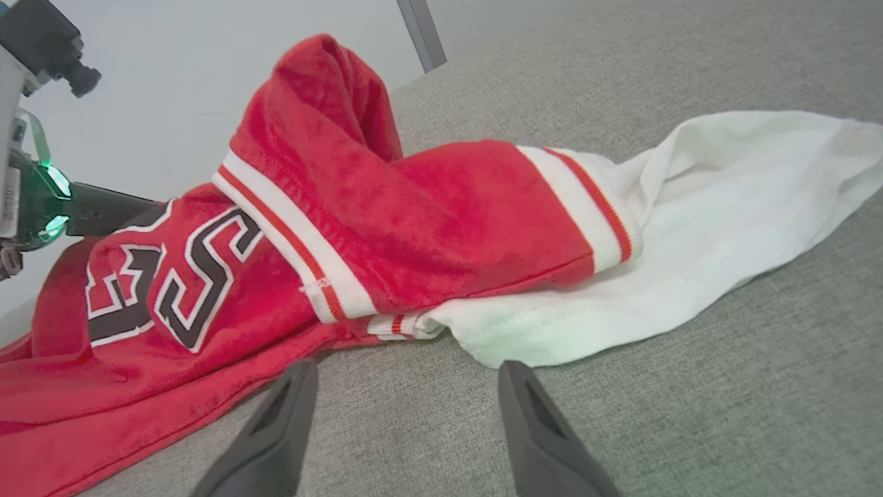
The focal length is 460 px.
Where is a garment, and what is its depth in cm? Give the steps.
Location: (761, 175)
Edges: (473, 354), (852, 120)
Apparent size = √((852 − 473)² + (354 − 120)²) = 445 px
Real size ≈ 13.9 cm
Distance from the camera = focal length × real size ÷ apparent size = 460 × 13.9 ÷ 445 = 14.4 cm
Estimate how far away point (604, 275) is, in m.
0.152
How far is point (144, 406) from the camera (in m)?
0.202
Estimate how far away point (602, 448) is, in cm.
12.5
